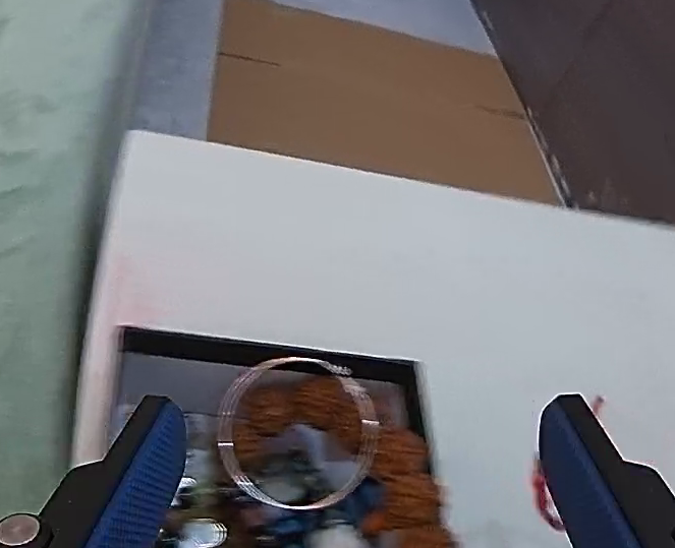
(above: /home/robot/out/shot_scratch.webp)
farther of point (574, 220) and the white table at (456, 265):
point (574, 220)
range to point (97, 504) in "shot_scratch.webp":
3.4 inches
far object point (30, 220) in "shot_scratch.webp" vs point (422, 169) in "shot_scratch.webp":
point (422, 169) in "shot_scratch.webp"
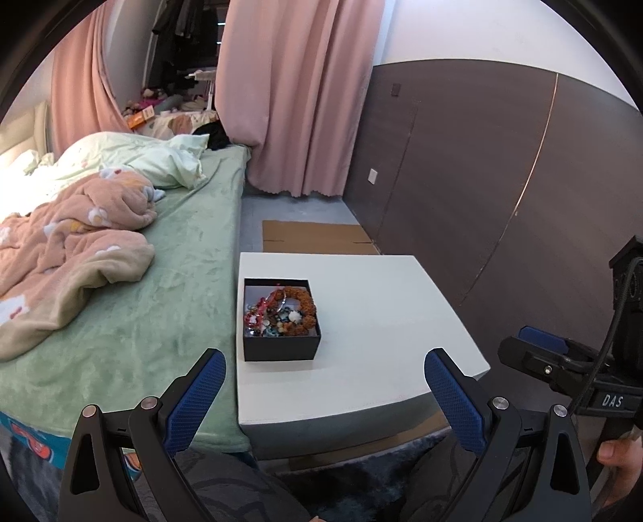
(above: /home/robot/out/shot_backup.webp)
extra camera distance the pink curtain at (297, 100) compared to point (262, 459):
32.7 inches
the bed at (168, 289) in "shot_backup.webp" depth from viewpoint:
15.6 inches
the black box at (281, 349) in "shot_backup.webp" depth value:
12.8 inches
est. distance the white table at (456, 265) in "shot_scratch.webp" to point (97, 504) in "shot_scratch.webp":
10.8 inches
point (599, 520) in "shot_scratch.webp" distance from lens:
3.2 inches
